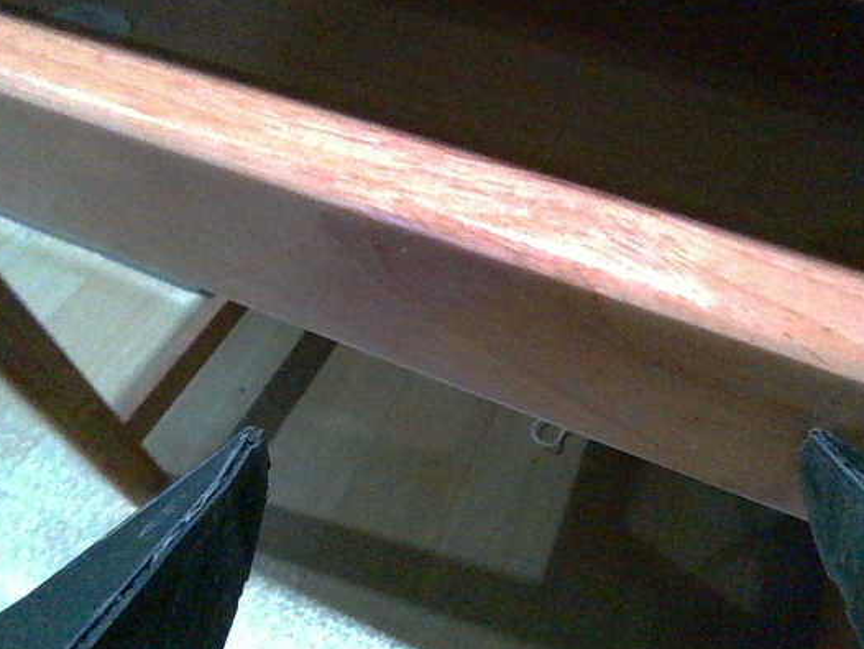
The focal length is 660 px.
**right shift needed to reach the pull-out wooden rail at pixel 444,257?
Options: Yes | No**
No

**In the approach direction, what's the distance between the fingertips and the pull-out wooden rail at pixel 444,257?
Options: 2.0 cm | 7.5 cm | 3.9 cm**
2.0 cm

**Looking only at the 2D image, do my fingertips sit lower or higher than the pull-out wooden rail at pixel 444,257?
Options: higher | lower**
lower

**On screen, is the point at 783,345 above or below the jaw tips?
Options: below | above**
above

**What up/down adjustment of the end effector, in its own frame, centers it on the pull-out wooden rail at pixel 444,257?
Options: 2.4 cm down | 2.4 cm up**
2.4 cm up

